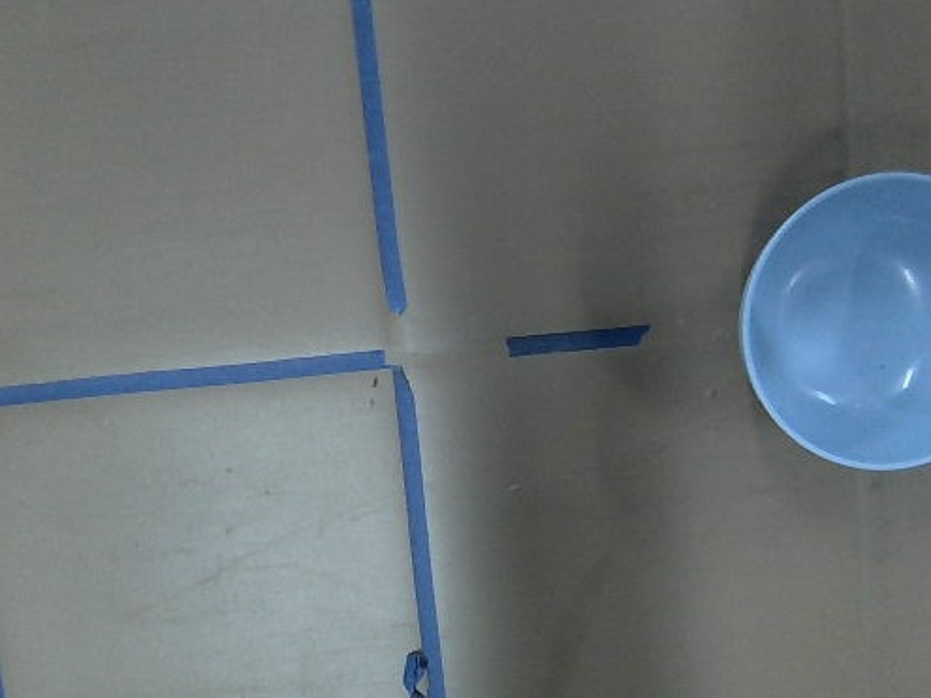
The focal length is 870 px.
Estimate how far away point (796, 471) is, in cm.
46.4
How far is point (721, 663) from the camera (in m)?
0.477
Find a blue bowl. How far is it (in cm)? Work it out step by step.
Location: (888, 313)
Endpoints: (888, 174), (888, 469)
Size in pixels = 469 - 174 = 295 px
Actual size: about 13.6 cm
Distance from the camera = focal length * actual size / size in pixels = 870 * 13.6 / 295 = 40.1 cm
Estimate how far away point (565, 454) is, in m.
0.460
